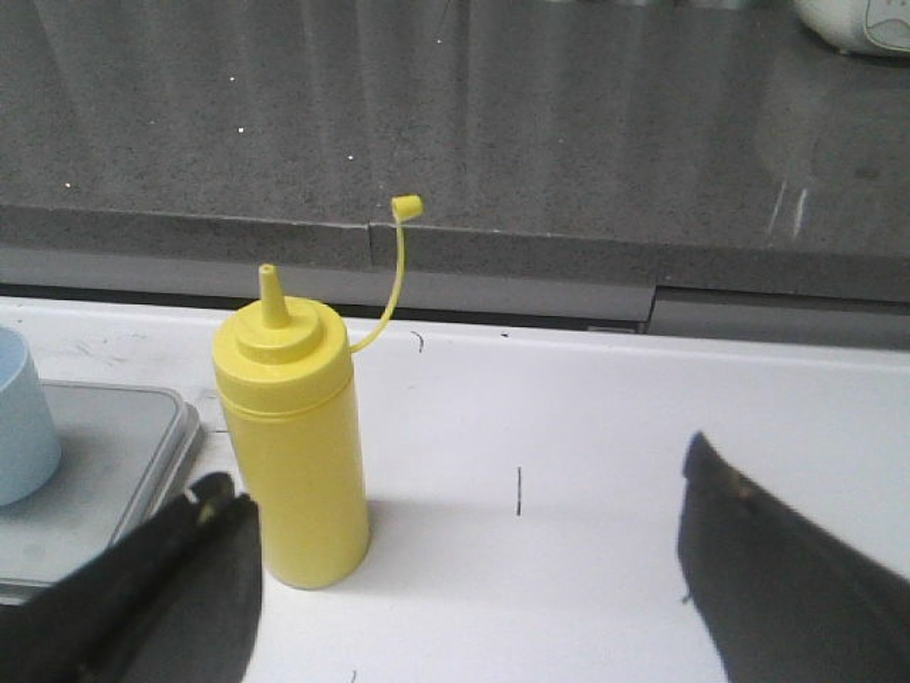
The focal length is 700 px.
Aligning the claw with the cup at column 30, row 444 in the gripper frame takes 9 in to the left and 5 in down.
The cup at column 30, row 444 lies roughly 14 in from the fingertips.
